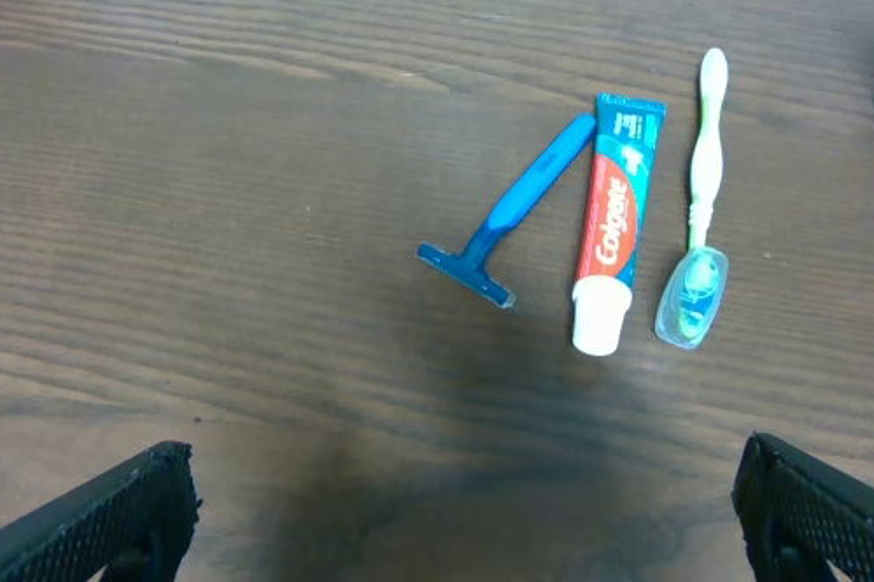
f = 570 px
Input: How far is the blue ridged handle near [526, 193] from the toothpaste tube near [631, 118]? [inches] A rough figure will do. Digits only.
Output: 3
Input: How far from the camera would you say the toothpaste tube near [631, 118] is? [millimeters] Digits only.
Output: 271
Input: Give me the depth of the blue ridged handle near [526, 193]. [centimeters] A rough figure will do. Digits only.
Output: 24
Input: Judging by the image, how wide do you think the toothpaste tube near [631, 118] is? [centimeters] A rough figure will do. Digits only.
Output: 2
